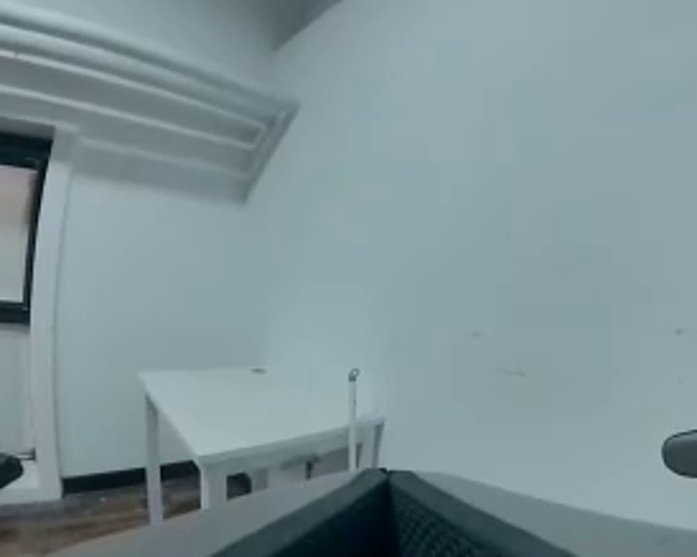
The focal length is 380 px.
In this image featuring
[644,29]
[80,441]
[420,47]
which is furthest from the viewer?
[80,441]

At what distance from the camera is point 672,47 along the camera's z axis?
61.8 cm

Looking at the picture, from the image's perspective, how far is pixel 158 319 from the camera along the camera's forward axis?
1.972 metres

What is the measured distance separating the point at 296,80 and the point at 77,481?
7.909 ft

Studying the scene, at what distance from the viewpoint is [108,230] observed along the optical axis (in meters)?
1.797

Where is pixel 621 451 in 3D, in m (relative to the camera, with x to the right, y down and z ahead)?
(0.584, 0.378, 0.666)

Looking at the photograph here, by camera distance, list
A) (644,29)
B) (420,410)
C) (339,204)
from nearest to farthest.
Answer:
(644,29) → (420,410) → (339,204)

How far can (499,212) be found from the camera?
0.962m

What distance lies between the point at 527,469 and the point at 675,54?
1055 mm

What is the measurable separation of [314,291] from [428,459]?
81.2cm

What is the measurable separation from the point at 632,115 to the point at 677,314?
1.504 feet

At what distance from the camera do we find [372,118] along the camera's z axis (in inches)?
55.56

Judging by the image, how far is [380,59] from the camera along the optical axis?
1.411m

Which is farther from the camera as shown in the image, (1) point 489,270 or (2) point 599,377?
(1) point 489,270

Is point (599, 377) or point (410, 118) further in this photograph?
point (410, 118)

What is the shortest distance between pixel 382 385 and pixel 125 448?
61.32 inches

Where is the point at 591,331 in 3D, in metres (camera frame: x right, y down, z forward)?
(0.539, 0.120, 0.753)

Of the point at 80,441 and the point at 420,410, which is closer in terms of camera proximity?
the point at 420,410

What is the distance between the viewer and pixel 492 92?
1.004 metres

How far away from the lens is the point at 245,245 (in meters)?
2.177

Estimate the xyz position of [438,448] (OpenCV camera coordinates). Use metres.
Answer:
(0.258, 0.502, 1.046)

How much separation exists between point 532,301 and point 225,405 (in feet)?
3.256

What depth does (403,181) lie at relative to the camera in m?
1.252
